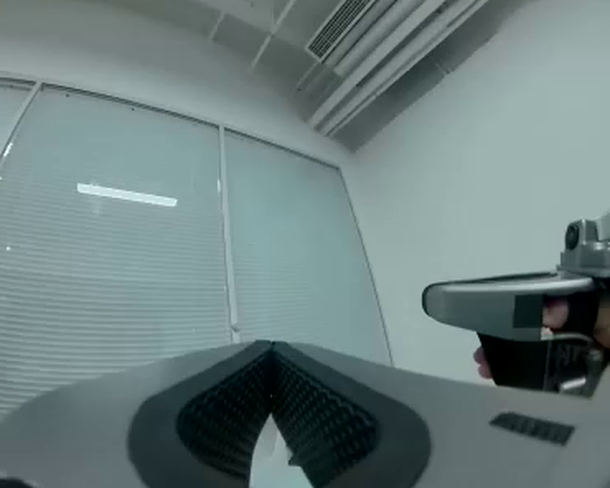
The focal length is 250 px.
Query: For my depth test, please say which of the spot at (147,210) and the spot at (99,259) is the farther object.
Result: the spot at (147,210)
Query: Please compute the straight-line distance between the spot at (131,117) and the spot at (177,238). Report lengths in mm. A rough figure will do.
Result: approx. 721 millimetres
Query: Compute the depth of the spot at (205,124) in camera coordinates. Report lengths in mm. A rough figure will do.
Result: approx. 1310 millimetres
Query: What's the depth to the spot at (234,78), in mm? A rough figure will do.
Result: approx. 1660 millimetres
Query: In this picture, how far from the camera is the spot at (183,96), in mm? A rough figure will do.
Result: approx. 1269 millimetres
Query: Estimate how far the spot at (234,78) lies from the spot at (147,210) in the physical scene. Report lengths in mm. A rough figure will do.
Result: approx. 1388 millimetres
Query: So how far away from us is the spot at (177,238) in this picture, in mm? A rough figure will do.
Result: approx. 985 millimetres
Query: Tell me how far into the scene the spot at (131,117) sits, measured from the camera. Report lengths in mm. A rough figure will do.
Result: approx. 1001 millimetres
